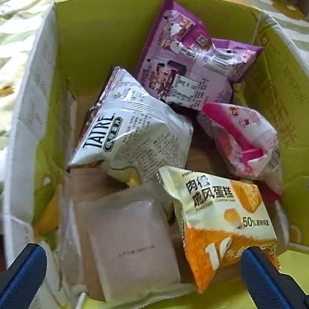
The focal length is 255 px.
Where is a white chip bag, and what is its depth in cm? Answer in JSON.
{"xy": [136, 132], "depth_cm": 19.9}
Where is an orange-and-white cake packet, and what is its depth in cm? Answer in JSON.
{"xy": [223, 223], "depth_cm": 17.9}
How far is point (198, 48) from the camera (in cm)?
23.1
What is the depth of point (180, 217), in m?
0.183
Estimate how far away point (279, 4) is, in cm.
91.0
